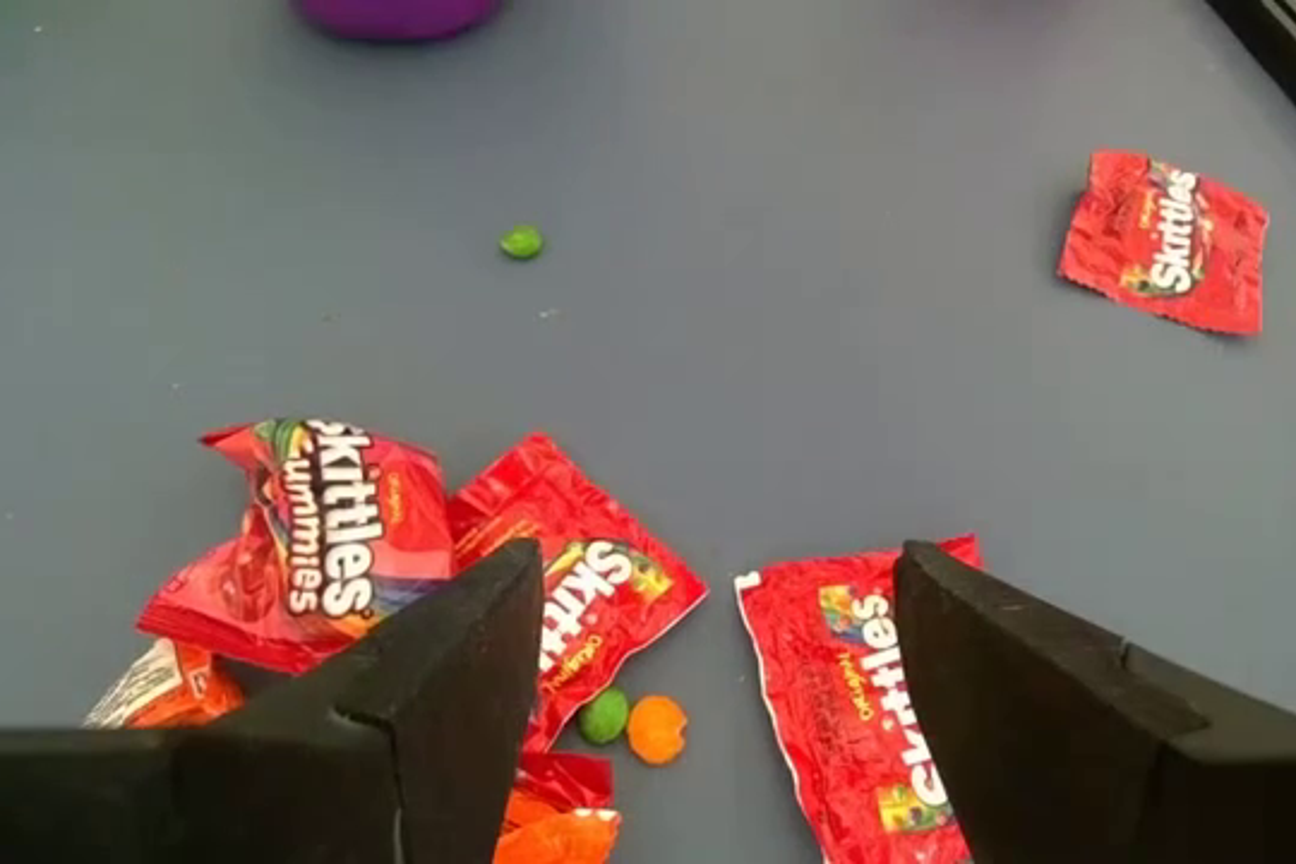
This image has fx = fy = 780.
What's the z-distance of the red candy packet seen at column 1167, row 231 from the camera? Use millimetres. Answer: The camera is 303 mm from the red candy packet seen at column 1167, row 231.
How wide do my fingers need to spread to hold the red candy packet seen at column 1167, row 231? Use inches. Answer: Just about 2.9 in.
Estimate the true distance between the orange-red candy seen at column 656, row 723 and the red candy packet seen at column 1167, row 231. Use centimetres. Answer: Around 27.4 cm.
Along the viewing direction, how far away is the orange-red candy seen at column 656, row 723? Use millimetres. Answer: I'd estimate 201 mm.
